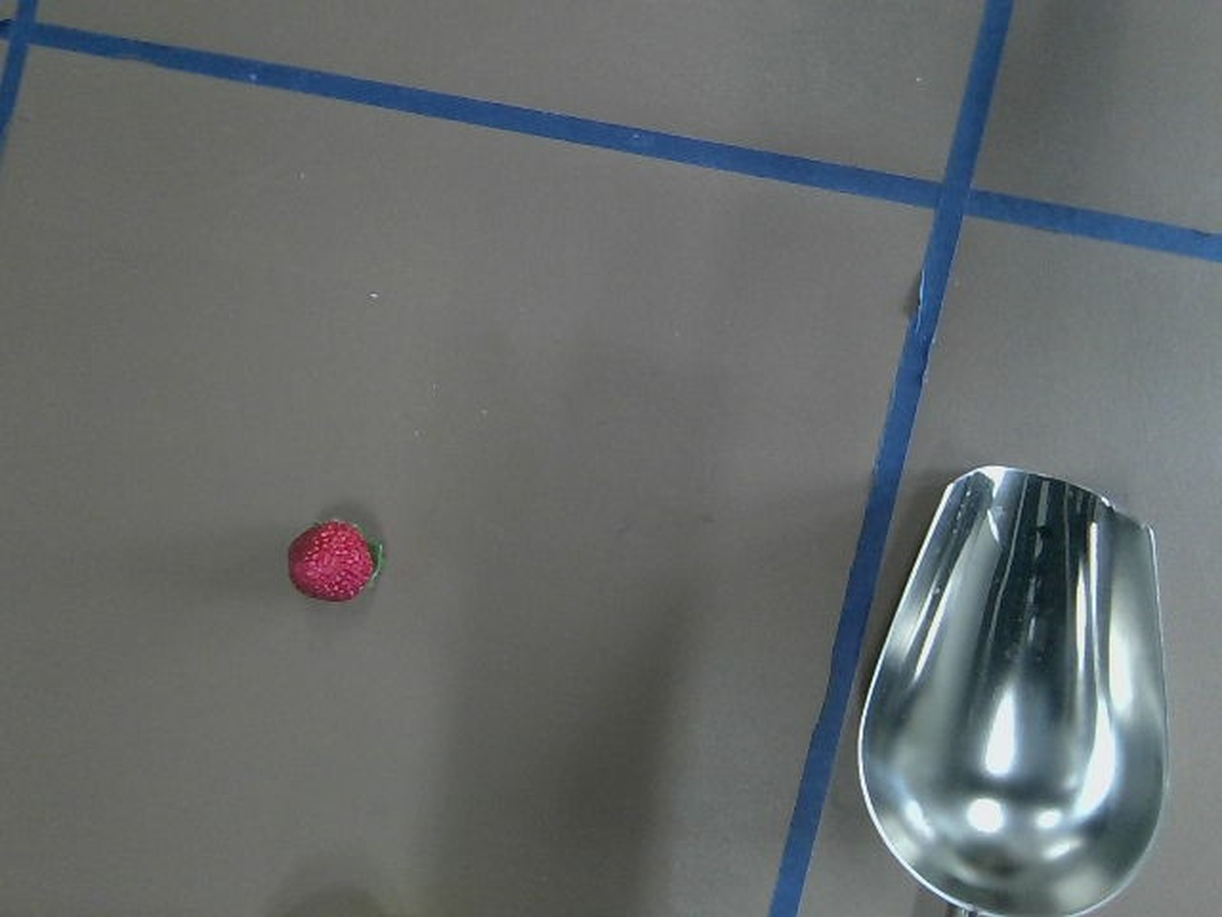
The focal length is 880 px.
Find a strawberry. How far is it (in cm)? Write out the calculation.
Location: (335, 558)
Edges: (289, 560), (380, 560)
Apparent size = 380 − 289 = 91 px
True size ≈ 3.5 cm
Distance from the camera = focal length × true size / apparent size = 880 × 3.5 / 91 = 33.8 cm
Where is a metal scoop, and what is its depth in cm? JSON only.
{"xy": [1012, 709], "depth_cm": 30.9}
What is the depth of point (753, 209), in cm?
34.2
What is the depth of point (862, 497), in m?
0.335
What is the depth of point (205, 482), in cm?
37.0
